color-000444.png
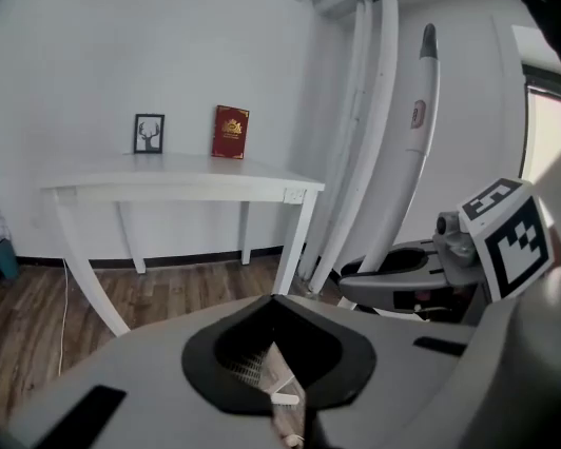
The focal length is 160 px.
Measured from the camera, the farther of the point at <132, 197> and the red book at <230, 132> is the red book at <230, 132>.
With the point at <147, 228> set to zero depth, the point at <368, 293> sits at -62.0cm.
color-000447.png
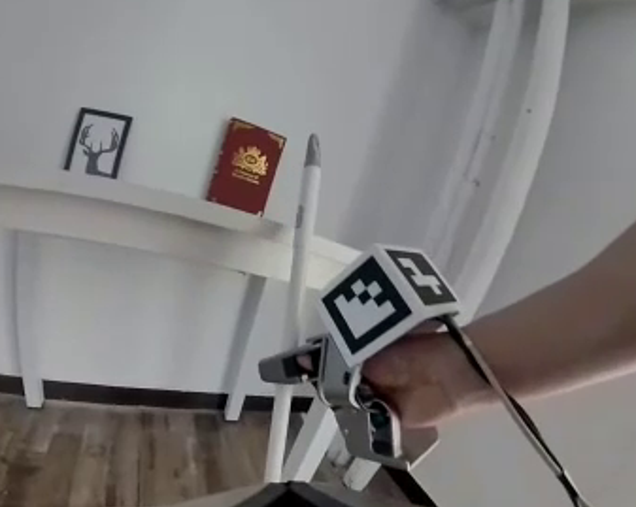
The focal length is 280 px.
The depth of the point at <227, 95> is 80.3cm.
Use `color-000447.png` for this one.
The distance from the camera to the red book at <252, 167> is 83.2cm.
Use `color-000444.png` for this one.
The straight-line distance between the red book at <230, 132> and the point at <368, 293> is 86.4cm.
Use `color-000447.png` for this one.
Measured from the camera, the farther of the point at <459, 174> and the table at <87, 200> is the point at <459, 174>.
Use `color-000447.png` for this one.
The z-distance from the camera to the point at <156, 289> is 78.2cm.
